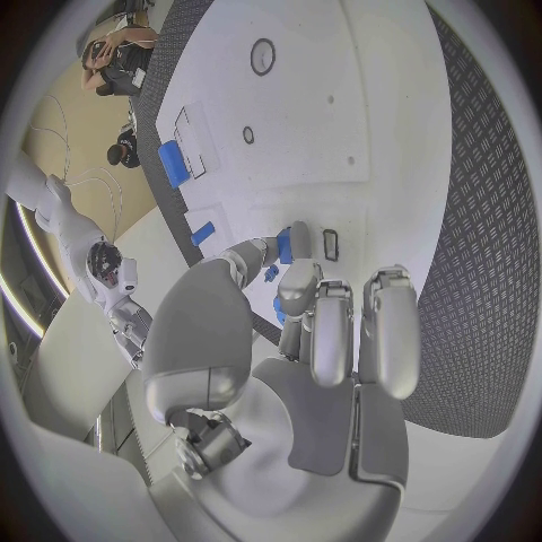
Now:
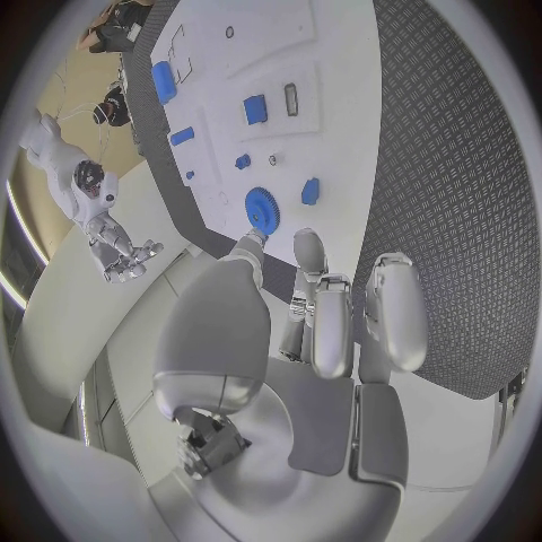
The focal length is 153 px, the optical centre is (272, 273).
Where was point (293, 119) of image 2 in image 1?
[331, 262]
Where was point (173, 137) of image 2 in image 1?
[192, 236]
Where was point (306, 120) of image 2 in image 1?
[346, 268]
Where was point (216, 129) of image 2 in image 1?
[239, 231]
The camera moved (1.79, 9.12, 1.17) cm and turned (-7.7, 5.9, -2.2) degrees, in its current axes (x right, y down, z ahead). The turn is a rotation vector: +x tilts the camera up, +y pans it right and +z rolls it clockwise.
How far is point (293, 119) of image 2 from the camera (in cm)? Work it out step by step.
Match in image 1: (331, 262)
Lens distortion: small
Without the rotation = (331, 262) rotated by (7.7, -5.9, 2.2) degrees = (315, 244)
Disparity in y = 244 - 119 = 125 px
Pixels from centre = 244 - 273 = -29 px
Depth = (focal length * move down - pixels from centre * move ahead) / disparity = (153 * 9.12 - (-29) * 1.17) / 125 = (1395.36 - (-33.93)) / 125 = 1429.29 / 125 = 11.4 cm
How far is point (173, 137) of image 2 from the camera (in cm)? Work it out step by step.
Match in image 1: (192, 236)
Lens distortion: too large to triangulate
Estimated depth ~ 16.7 cm
